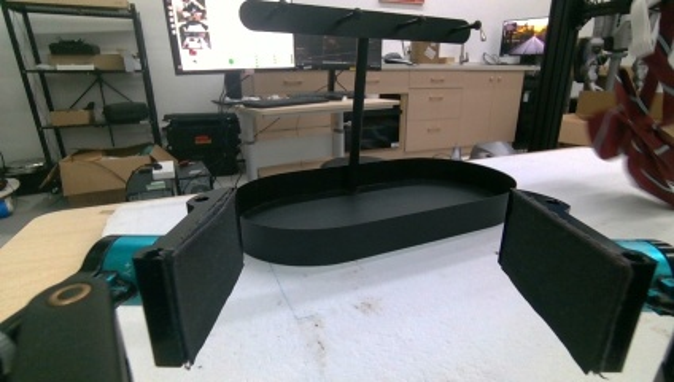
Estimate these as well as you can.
> How far away from the viewer does the surface at column 50, row 180 sit? [meters]
2.48 meters
> Depth of the surface at column 97, row 56 from the viewer? [meters]
2.46 meters
> Give the range difference of the surface at column 88, row 204 relative to the surface at column 622, row 109. [meters]
1.81 meters
> the depth at the surface at column 530, row 35? [meters]
3.18 meters
> Could you estimate how far the surface at column 643, row 336 is from the camera? [meters]
0.19 meters
> How long would a straight line from the surface at column 643, row 336 to the surface at column 253, row 198 be? [meters]
0.32 meters
> Tell me the distance from the camera to the surface at column 253, row 198. [meters]
0.37 meters
